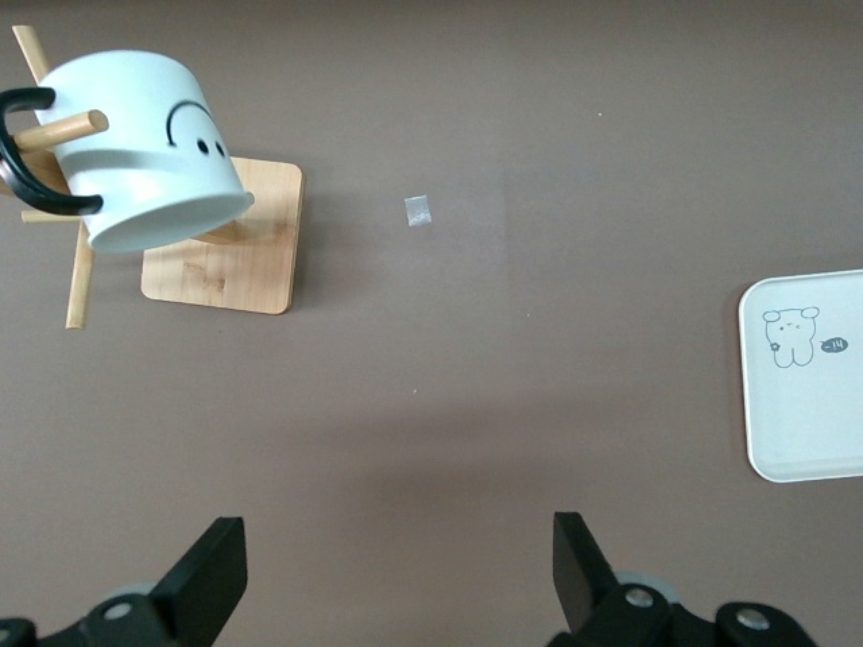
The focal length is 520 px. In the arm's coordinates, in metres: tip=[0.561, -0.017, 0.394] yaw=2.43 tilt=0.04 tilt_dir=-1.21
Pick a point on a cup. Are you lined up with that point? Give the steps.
Cup: at (140, 148)
Spot straight below the gripper: (439, 361)
Error right in the image ~ -0.148 m
Error up in the image ~ 0.153 m
Image right, in the arm's axes = (cos(yaw), sin(yaw)) = (cos(2.43), sin(2.43)) = (-0.757, 0.653)
Image up, in the arm's axes = (-sin(yaw), cos(yaw)) = (-0.653, -0.757)
Move = error right * image right + error up * image up = -0.148 * (-0.757, 0.653) + 0.153 * (-0.653, -0.757) = (0.012, -0.212) m
Goal = tip + move = (0.561, -0.017) + (0.012, -0.212) = (0.573, -0.229) m
Distance to move = sqrt(0.012**2 + (-0.212)**2) = 0.212 m
Lined up (within 0.02 m)? 0.212 >= 0.02, so no
